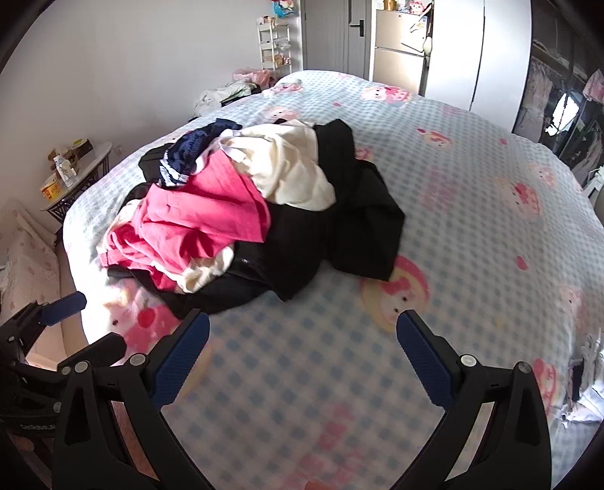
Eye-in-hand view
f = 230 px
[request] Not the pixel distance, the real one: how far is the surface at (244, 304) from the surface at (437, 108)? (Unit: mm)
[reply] approx. 996 mm
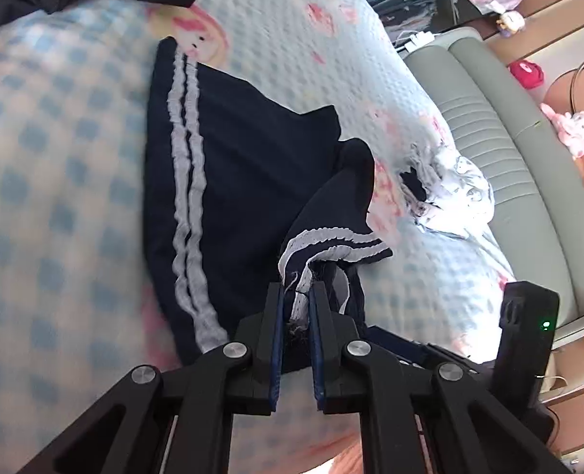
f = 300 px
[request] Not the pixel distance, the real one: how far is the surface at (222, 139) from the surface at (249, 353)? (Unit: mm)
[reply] approx. 180 mm
